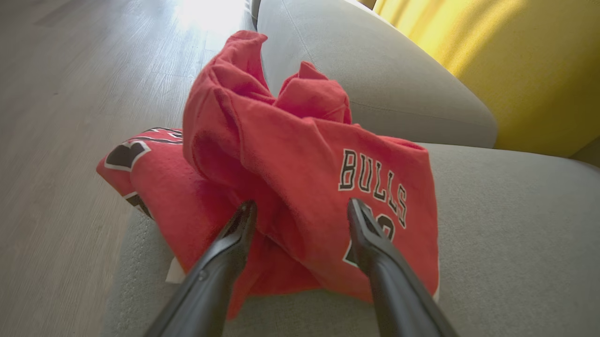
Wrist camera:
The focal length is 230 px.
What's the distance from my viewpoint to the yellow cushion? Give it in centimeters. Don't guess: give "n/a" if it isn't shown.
59.5

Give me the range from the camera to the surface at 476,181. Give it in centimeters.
32.0

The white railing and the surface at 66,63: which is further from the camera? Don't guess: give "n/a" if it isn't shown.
n/a

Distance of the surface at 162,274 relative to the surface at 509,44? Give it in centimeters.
90.6

